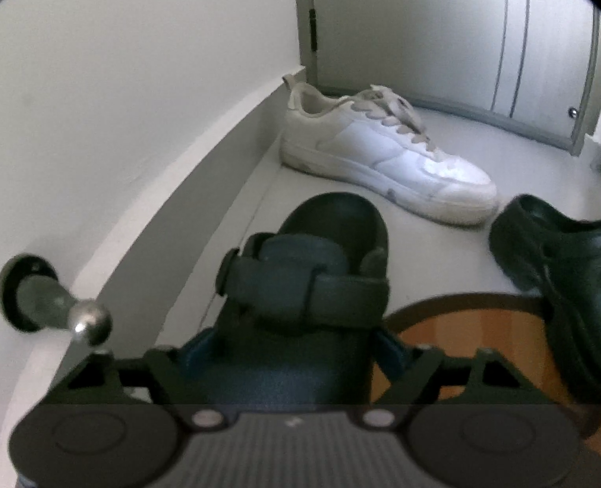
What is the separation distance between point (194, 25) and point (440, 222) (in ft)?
1.098

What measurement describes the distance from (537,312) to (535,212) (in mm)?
109

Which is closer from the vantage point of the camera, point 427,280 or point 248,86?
point 427,280

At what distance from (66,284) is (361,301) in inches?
6.70

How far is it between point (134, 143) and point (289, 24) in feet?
1.567

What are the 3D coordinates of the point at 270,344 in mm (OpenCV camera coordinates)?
(-13, 45, 124)

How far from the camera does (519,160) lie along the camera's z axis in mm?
427

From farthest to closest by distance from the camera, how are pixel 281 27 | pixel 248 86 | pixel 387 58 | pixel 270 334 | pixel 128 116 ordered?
pixel 387 58 → pixel 281 27 → pixel 248 86 → pixel 128 116 → pixel 270 334

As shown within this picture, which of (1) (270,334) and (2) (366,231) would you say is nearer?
(1) (270,334)

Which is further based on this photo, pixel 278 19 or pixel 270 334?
pixel 278 19

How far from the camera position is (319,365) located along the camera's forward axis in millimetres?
115

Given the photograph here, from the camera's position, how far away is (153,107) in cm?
19.4

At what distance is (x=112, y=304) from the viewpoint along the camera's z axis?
0.512 ft

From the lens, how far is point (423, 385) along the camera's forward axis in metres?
0.068

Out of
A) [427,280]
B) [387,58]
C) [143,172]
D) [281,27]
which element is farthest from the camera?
[387,58]

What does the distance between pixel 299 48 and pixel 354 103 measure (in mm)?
410

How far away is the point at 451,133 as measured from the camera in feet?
1.598

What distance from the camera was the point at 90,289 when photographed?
14.2 centimetres

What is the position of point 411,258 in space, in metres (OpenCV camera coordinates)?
(0.106, 0.013, 0.264)

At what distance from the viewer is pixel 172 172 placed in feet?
0.748

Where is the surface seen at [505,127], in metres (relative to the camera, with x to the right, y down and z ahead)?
(0.492, -0.288, 0.530)

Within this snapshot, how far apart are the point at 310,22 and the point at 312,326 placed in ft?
2.164

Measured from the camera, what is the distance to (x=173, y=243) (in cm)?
22.4
